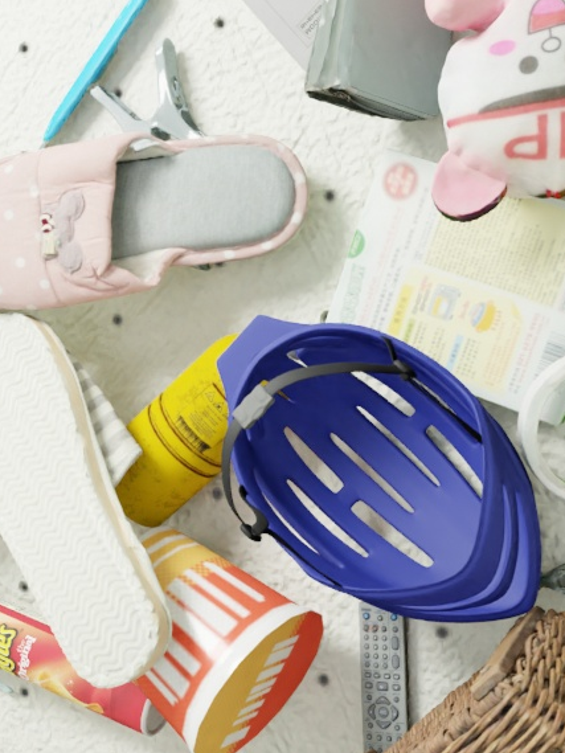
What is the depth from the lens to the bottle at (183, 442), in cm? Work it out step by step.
Opposite edges: (237, 334), (132, 521)
True size across the view ≈ 14.7 cm
Size in pixels = sqrt((237 - 132)^2 + (521 - 334)^2) = 214 px
Focal length ≈ 1210 px
Distance = focal length * true size / size in pixels = 1210 * 14.7 / 214 = 83.1 cm
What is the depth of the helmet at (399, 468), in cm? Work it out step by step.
Opposite edges: (221, 474), (528, 474)
True size across the view ≈ 17.8 cm
Size in pixels = 528 - 221 = 307 px
Distance = focal length * true size / size in pixels = 1210 * 17.8 / 307 = 70.2 cm
